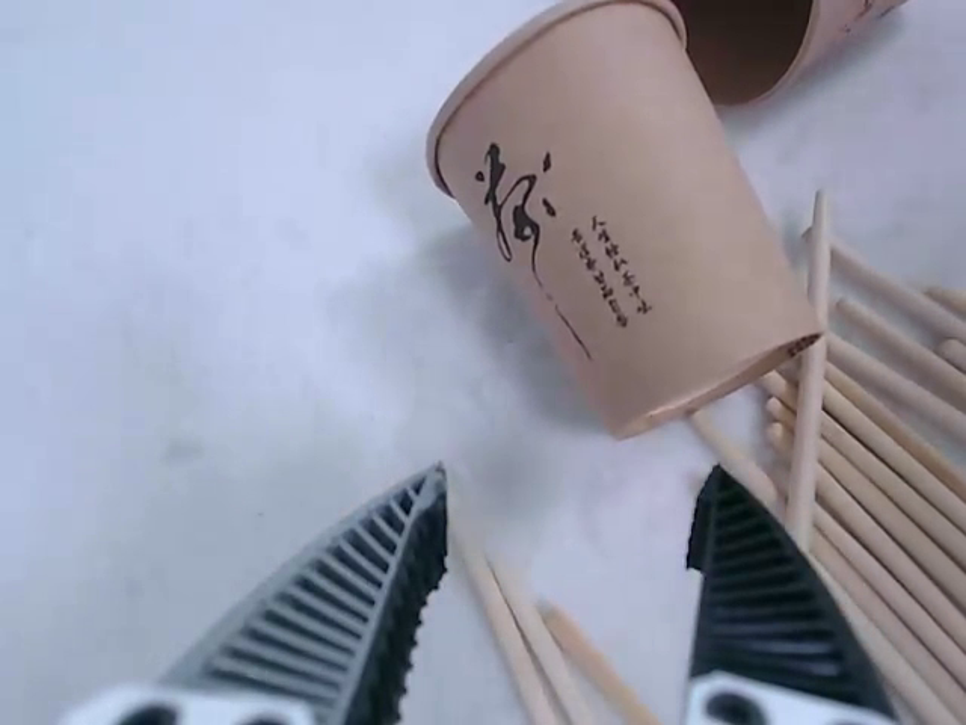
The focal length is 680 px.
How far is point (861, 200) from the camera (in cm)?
18.9
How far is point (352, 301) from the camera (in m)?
0.191
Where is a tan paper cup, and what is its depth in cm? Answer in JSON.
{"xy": [578, 144], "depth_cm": 13.4}
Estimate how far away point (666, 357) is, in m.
0.129
